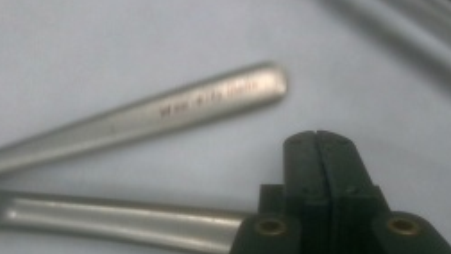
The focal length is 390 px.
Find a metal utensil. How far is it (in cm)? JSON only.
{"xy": [231, 93], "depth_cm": 11.9}
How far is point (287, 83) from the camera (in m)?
0.120
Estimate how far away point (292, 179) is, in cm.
8.1
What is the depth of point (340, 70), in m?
0.120
